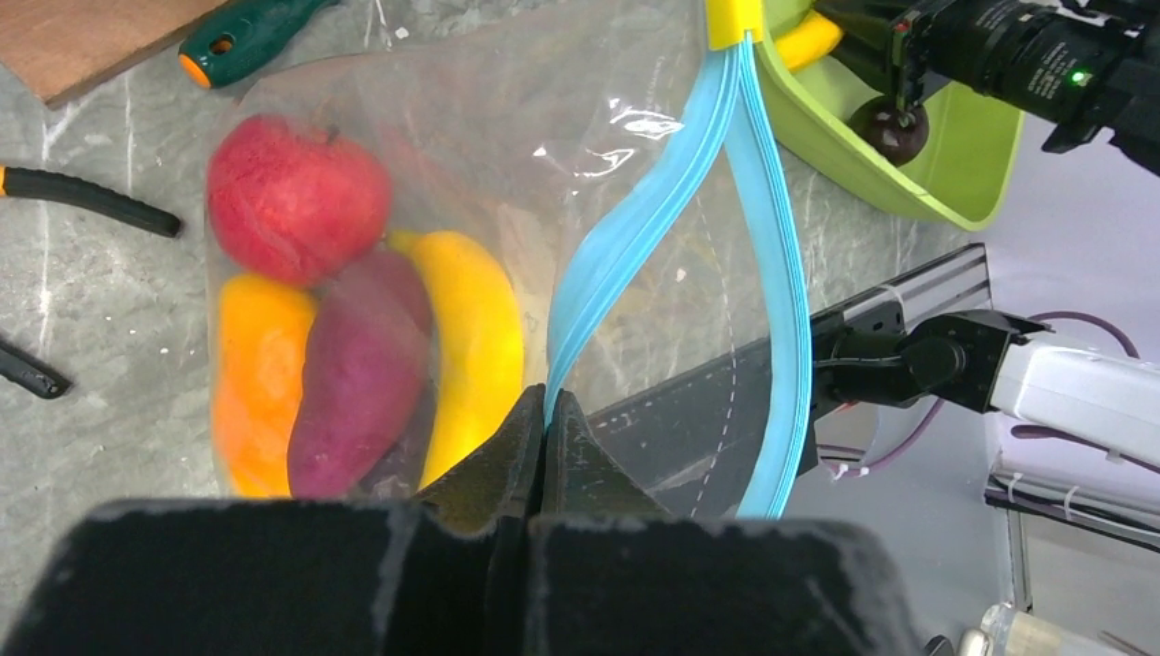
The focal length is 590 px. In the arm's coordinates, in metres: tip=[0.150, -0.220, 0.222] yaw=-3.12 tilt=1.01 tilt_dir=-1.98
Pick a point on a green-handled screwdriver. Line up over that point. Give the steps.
Green-handled screwdriver: at (248, 30)
Where the gripper would land: (404, 368)
Error right in the picture ≈ -0.056 m
Error up in the picture ≈ 0.153 m
Picture right, in the arm's axes = (cos(yaw), sin(yaw)) = (cos(-3.12), sin(-3.12)) = (-1.000, -0.022)
Picture up, in the arm's axes = (-sin(yaw), cos(yaw)) = (0.022, -1.000)
Move = error right × picture right + error up × picture up = -0.056 × (-1.000, -0.022) + 0.153 × (0.022, -1.000) = (0.059, -0.152) m
New position = tip + move = (0.150, -0.220) + (0.059, -0.152) = (0.209, -0.372) m
Distance to move = √(0.059² + (-0.152)²) = 0.163 m
Lined up before the move (within 0.02 m)? 0.163 ≥ 0.02, so no
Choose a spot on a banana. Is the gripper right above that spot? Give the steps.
Banana: at (472, 388)
Where the gripper would land: (404, 368)
Error right in the picture ≈ 0.022 m
Error up in the picture ≈ -0.008 m
Picture right, in the arm's axes = (cos(yaw), sin(yaw)) = (cos(-3.12), sin(-3.12)) = (-1.000, -0.022)
Picture up, in the arm's axes = (-sin(yaw), cos(yaw)) = (0.022, -1.000)
Move = error right × picture right + error up × picture up = 0.022 × (-1.000, -0.022) + (-0.008) × (0.022, -1.000) = (-0.022, 0.008) m
New position = tip + move = (0.150, -0.220) + (-0.022, 0.008) = (0.128, -0.212) m
Distance to move = √((-0.022)² + 0.008²) = 0.023 m
Lined up (within 0.02 m)? 0.023 ≥ 0.02, so no
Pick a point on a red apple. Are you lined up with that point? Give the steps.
Red apple: at (296, 211)
Where the gripper would land: (404, 368)
Error right in the picture ≈ -0.038 m
Error up in the picture ≈ 0.069 m
Picture right, in the arm's axes = (cos(yaw), sin(yaw)) = (cos(-3.12), sin(-3.12)) = (-1.000, -0.022)
Picture up, in the arm's axes = (-sin(yaw), cos(yaw)) = (0.022, -1.000)
Move = error right × picture right + error up × picture up = -0.038 × (-1.000, -0.022) + 0.069 × (0.022, -1.000) = (0.040, -0.068) m
New position = tip + move = (0.150, -0.220) + (0.040, -0.068) = (0.190, -0.288) m
Distance to move = √(0.040² + (-0.068)²) = 0.079 m
Lined up (within 0.02 m)? 0.079 ≥ 0.02, so no
